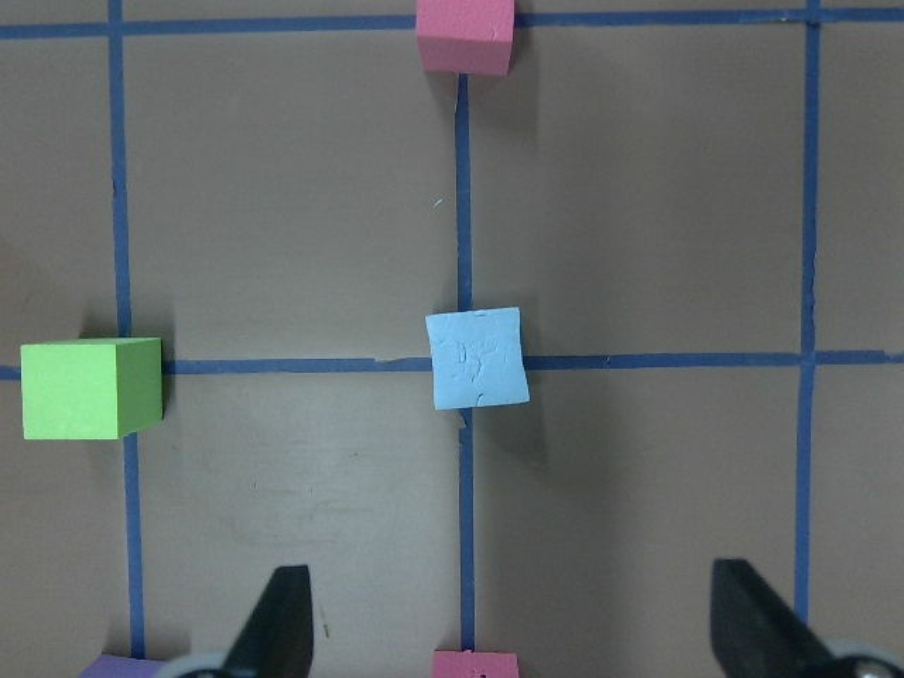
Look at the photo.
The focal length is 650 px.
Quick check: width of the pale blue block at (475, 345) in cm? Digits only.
5.4
